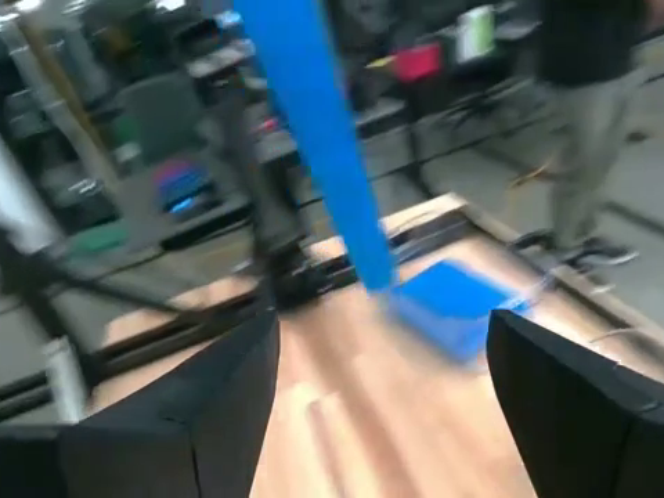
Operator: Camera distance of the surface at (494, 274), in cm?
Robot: 73.8
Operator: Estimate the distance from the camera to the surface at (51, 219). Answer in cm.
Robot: 356.6
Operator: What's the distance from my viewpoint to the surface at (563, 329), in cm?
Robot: 60.2
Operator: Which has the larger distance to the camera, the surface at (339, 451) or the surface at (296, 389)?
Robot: surface at (296, 389)
